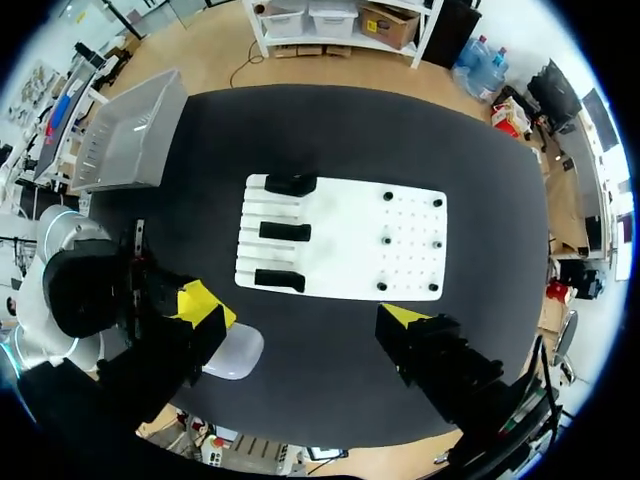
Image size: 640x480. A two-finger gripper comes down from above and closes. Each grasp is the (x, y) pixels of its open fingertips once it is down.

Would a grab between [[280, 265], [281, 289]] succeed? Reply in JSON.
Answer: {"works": true}

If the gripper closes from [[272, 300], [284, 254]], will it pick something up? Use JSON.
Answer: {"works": true}

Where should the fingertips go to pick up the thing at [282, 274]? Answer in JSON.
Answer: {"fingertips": [[281, 293], [283, 261]]}

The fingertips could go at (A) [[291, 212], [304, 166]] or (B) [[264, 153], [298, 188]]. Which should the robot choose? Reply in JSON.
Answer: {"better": "A", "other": "finger_hits_object"}

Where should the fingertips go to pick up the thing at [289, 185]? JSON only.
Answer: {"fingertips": [[289, 205], [294, 172]]}

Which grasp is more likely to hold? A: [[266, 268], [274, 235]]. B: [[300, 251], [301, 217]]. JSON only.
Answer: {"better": "B", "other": "finger_hits_object"}

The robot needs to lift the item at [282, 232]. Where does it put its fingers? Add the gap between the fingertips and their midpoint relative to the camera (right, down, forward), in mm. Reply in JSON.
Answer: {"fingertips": [[285, 249], [289, 217]], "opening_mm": 42, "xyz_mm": [-26, 0, 271]}

